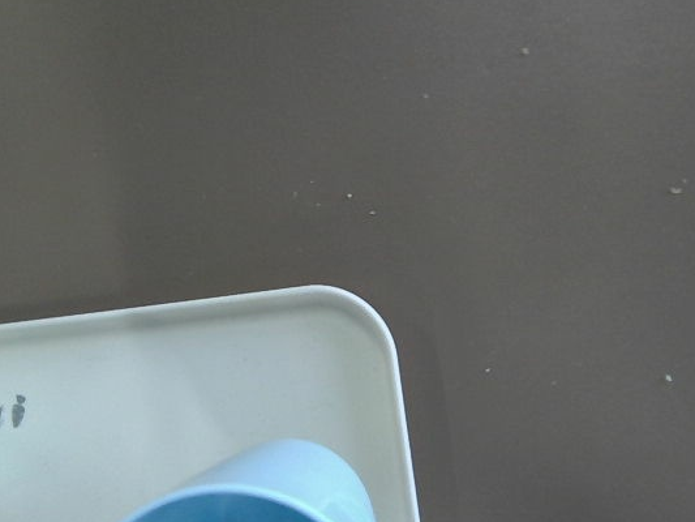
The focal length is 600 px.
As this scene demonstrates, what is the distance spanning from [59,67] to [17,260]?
0.320ft

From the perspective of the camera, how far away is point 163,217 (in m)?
0.28

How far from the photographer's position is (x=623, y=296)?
0.832ft

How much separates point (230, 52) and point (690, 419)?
0.836 feet

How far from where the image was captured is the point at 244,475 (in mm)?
216

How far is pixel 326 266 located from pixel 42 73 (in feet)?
0.56

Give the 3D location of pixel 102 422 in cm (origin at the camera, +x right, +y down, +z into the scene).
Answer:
(-12.0, 7.9, 29.1)

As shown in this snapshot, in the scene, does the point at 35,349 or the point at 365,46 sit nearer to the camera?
the point at 365,46

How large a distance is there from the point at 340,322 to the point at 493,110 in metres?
0.11

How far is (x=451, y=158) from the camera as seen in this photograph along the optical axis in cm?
26.4

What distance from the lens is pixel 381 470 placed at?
0.27 metres

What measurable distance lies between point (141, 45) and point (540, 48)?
0.18m

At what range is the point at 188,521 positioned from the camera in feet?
0.67

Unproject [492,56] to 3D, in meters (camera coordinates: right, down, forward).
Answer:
(0.062, -0.087, 0.260)

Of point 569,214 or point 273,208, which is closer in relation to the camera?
point 569,214

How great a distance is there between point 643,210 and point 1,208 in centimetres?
29.9

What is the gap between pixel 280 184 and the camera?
276mm

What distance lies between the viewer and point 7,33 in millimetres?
296

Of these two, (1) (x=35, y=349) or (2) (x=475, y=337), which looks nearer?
(2) (x=475, y=337)

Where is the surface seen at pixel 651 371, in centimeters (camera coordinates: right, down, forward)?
(12.6, 4.6, 25.2)

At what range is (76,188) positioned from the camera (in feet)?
0.96
